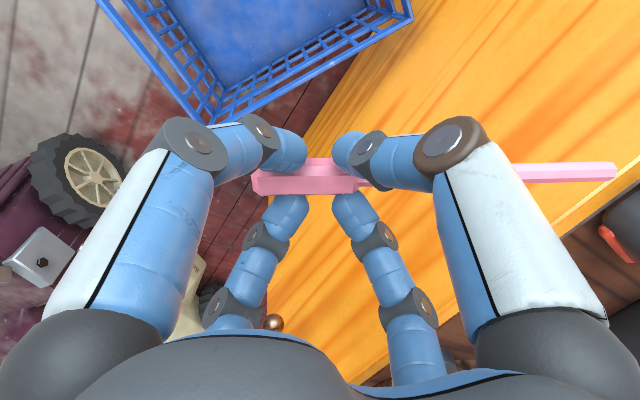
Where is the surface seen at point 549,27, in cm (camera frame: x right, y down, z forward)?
(23.7, -17.8, 31.2)

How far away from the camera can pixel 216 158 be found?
3.73 inches

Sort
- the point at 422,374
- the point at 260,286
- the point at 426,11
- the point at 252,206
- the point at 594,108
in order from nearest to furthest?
the point at 422,374, the point at 260,286, the point at 594,108, the point at 426,11, the point at 252,206

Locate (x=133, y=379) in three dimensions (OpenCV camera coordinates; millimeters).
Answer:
(-19, 18, 31)

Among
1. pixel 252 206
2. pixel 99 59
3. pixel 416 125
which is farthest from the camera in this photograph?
pixel 252 206

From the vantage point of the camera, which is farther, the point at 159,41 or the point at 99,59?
the point at 99,59

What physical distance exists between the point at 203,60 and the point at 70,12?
289mm

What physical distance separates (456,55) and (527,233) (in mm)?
446

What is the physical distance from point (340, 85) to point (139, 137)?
580 millimetres

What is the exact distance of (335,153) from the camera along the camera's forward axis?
15.1 cm

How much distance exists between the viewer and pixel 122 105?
0.799m

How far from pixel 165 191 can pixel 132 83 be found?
0.877 meters

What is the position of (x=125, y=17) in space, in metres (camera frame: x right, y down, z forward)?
(-0.444, -0.417, 0.690)

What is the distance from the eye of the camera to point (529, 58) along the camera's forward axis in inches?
12.50

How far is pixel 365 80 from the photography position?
662 millimetres

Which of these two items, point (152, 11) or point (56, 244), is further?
point (56, 244)

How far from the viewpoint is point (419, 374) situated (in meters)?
0.119

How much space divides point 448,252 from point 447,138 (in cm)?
3.7

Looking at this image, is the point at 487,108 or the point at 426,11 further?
the point at 426,11

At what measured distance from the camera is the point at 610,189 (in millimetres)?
221

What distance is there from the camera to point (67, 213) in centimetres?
69.3

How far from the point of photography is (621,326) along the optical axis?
324 mm

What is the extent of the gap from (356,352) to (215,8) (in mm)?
764
